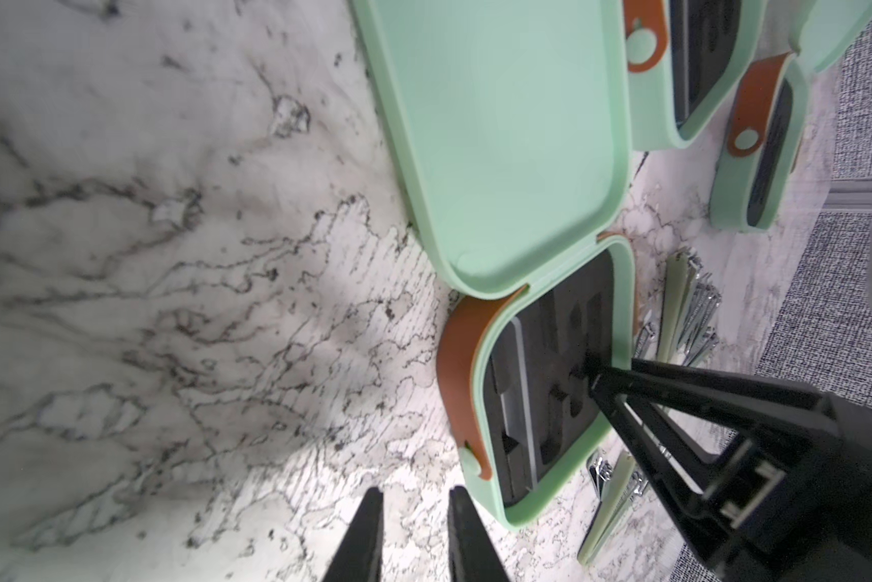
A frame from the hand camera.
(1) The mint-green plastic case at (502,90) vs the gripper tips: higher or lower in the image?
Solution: The mint-green plastic case at (502,90) is higher in the image.
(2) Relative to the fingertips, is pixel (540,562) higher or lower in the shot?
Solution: Pixel (540,562) is lower in the shot.
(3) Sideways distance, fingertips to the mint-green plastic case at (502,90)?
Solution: Something like 2.8 centimeters right.
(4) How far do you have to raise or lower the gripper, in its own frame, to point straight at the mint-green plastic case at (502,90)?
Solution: 9.7 centimeters up in the wrist view.
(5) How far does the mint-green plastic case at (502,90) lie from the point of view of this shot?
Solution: About 10.1 centimeters.
